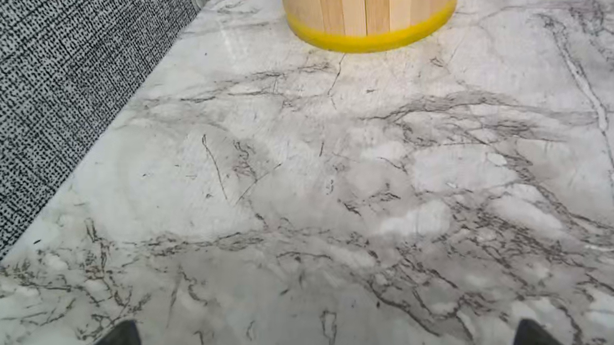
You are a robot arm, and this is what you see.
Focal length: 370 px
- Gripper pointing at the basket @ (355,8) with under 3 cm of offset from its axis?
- no
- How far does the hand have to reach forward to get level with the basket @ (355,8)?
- ~8.6 in
